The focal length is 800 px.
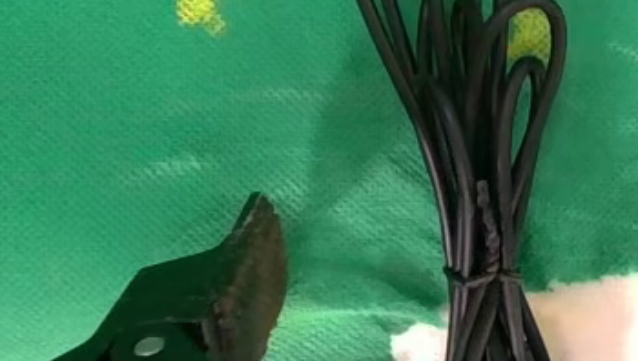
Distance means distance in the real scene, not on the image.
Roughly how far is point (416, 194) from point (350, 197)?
1.3 centimetres

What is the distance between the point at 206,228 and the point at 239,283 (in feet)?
0.120

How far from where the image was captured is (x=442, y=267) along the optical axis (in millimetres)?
156

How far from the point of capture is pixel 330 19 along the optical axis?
0.500ft

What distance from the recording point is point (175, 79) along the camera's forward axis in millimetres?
157

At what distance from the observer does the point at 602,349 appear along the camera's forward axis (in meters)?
0.154

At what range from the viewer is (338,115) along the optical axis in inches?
6.08

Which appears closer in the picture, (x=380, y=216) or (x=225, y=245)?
(x=225, y=245)

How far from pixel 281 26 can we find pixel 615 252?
0.257ft

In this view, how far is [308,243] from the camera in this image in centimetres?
15.8

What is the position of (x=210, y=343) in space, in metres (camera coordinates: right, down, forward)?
(-0.014, 0.023, 0.115)

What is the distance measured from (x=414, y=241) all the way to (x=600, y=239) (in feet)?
0.121

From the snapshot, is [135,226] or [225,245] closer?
[225,245]

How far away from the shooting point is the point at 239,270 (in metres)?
0.126

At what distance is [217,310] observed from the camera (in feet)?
0.384

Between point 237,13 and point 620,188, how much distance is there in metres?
0.081

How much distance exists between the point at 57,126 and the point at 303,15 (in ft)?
0.166

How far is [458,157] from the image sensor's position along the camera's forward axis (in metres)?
0.141

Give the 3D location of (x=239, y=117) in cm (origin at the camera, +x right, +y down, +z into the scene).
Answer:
(-1.4, -1.2, 15.7)

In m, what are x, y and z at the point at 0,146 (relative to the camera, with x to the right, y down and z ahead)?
(-0.058, -0.006, 0.163)
